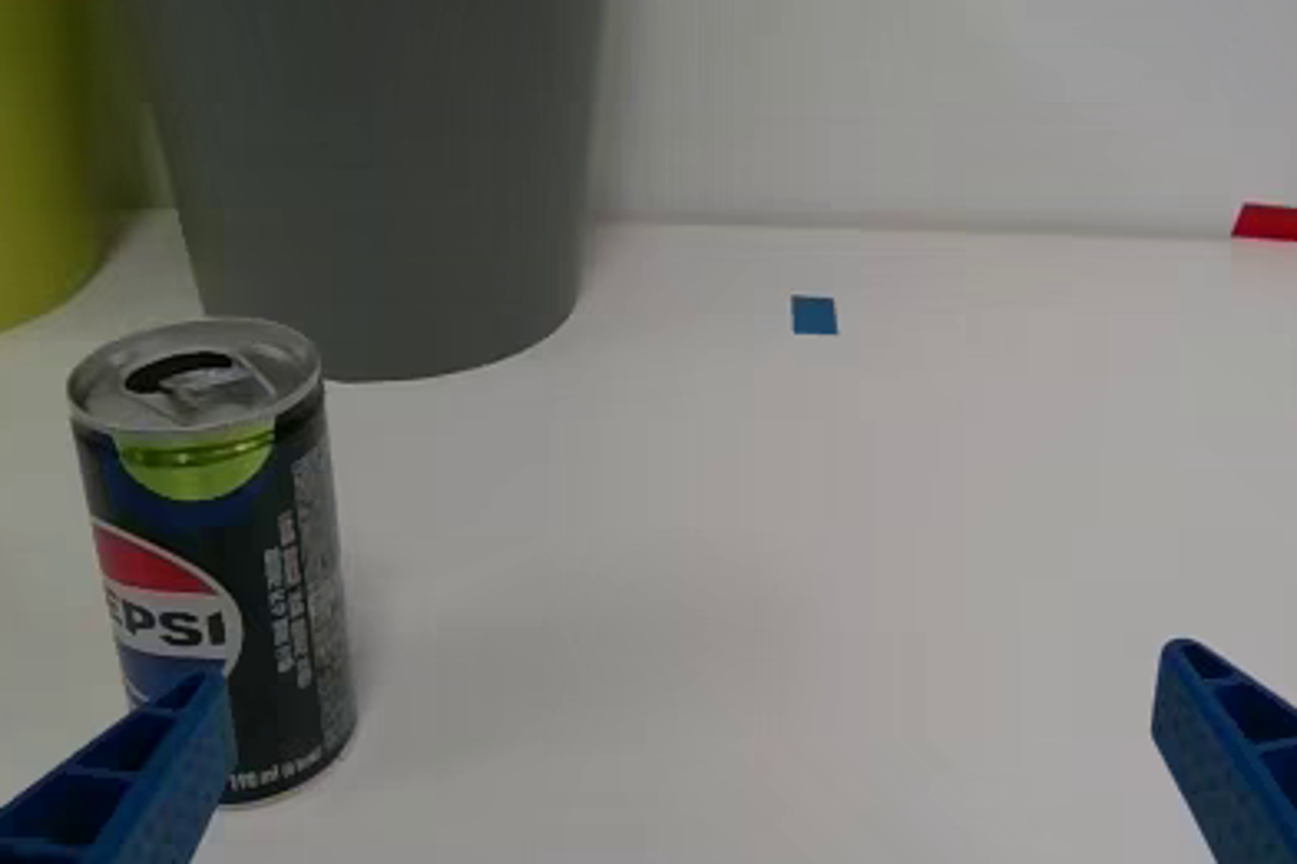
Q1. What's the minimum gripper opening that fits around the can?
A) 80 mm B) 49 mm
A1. B) 49 mm

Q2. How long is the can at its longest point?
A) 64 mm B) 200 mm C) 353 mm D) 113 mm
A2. D) 113 mm

